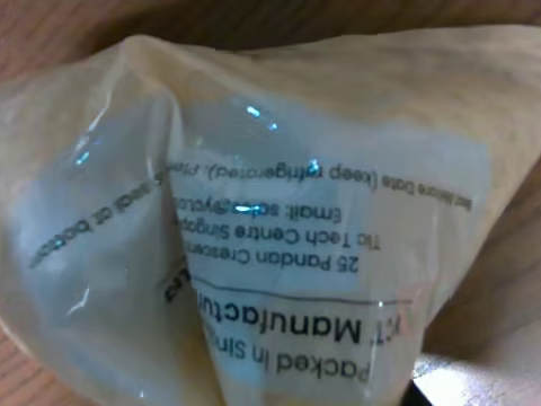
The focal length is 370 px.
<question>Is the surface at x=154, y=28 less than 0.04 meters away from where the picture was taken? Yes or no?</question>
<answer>no</answer>
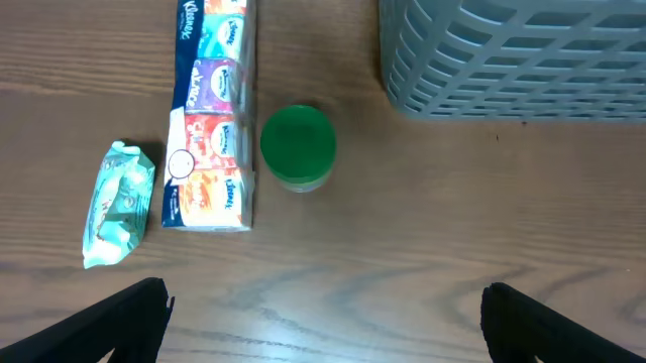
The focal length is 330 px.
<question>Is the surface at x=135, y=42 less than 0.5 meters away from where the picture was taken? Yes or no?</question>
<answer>yes</answer>
